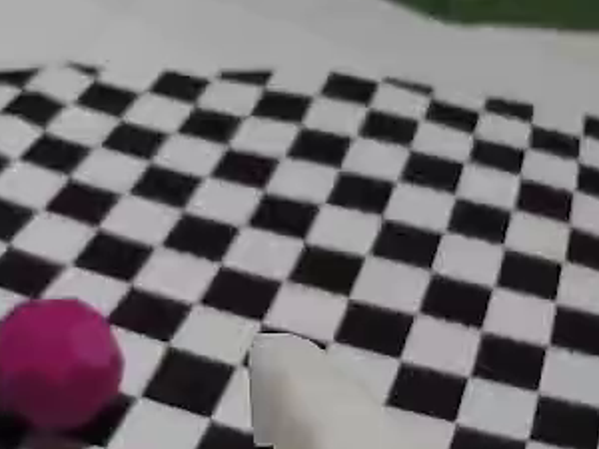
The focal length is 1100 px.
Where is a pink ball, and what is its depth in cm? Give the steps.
Pixel: (52, 348)
Endpoints: (55, 300), (55, 430)
Span in the image = 430 - 300 = 130 px
True span ≈ 3.1 cm
Distance from the camera = focal length × true span / span in the image = 1100 × 3.1 / 130 = 26.2 cm
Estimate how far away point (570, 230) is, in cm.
33.6
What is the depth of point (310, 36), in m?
0.439
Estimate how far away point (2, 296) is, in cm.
30.7
